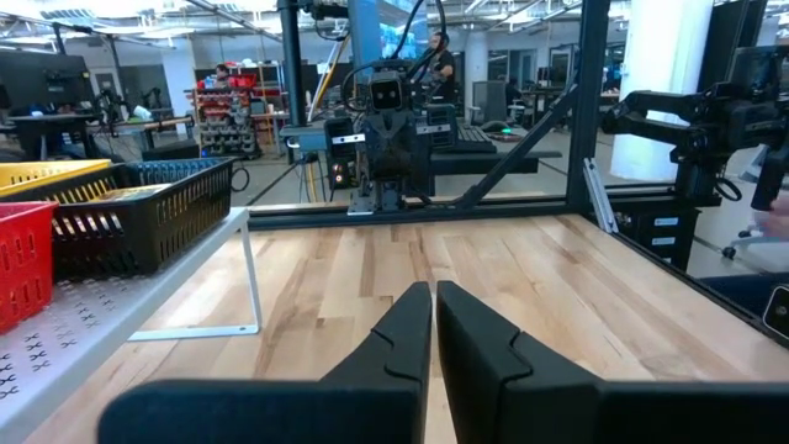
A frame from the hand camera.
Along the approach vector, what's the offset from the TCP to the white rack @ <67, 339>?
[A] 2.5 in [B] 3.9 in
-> [A]
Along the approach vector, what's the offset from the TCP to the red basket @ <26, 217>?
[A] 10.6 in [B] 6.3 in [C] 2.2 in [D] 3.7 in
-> [D]
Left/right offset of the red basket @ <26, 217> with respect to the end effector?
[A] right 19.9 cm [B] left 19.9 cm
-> [B]
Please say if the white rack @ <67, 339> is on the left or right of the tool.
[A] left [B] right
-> [A]
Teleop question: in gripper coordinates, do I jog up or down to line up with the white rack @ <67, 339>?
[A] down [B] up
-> [A]
